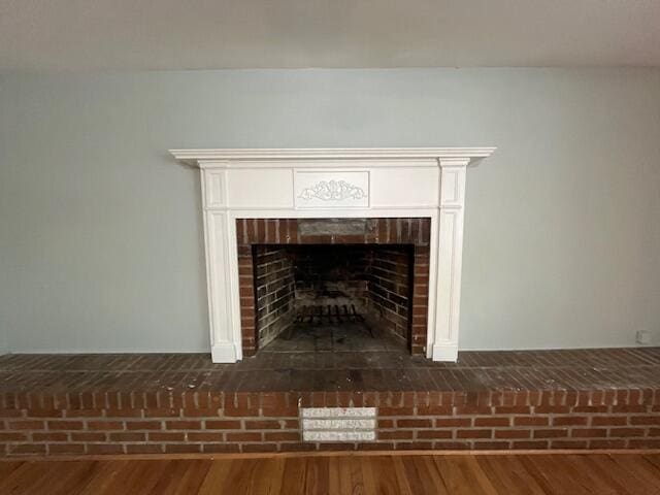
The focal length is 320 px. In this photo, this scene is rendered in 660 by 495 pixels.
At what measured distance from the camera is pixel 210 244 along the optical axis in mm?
1965

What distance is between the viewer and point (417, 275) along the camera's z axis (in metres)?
2.02

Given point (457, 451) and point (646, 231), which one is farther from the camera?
point (646, 231)

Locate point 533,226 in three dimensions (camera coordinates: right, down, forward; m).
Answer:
(1.32, -0.14, 2.07)

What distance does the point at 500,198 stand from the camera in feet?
6.75

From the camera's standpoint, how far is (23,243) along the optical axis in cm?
210

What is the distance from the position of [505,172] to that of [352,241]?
3.53 feet

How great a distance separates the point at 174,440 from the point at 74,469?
1.60 ft

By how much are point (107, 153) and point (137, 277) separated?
813 millimetres

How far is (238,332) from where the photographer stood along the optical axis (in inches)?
80.5

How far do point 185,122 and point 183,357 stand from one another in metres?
1.51

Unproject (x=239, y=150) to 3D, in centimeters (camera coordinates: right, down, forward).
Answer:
(-51, -55, 182)

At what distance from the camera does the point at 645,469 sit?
5.28 ft

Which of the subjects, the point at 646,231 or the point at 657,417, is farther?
the point at 646,231

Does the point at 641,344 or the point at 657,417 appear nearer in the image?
the point at 657,417

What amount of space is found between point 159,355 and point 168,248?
72 centimetres

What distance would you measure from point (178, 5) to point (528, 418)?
2.59 meters

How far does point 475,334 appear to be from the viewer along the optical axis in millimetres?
2160

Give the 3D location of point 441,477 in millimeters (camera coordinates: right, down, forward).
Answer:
(541, 1115, 1554)

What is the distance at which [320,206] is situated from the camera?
1.93 metres

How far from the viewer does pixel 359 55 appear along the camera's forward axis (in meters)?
1.79
